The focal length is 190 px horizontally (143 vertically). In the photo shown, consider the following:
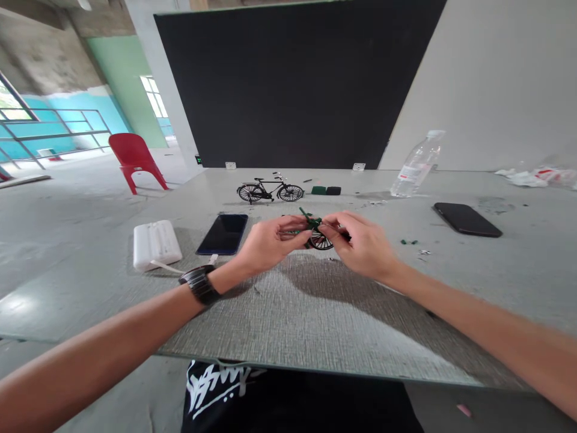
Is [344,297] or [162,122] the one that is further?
[162,122]

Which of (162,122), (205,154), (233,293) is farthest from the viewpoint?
(162,122)

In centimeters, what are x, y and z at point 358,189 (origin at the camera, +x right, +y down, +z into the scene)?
(23.1, -11.8, 63.4)

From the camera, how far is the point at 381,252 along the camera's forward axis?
0.241 m

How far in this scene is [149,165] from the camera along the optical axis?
2128 mm

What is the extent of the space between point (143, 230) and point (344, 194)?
1.772ft

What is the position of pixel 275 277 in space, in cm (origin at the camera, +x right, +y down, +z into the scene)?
(-2.1, 12.8, 29.8)

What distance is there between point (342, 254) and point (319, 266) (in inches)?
3.39

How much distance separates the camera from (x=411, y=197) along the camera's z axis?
23.22 inches

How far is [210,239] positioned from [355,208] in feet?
1.240

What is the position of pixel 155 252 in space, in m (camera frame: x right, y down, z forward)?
(-0.227, 0.082, 0.302)

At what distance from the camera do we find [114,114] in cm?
390.3

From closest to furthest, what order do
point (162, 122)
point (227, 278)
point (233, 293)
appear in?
point (227, 278)
point (233, 293)
point (162, 122)

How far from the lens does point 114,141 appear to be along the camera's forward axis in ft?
6.251

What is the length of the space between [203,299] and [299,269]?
154 millimetres

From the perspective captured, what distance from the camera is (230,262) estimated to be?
0.774 ft

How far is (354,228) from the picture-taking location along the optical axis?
0.251 metres

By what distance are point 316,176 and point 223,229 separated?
1.630 feet

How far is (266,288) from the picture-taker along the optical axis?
28.0 centimetres

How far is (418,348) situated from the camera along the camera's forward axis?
222mm

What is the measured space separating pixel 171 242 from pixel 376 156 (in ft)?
2.784

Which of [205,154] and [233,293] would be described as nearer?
[233,293]
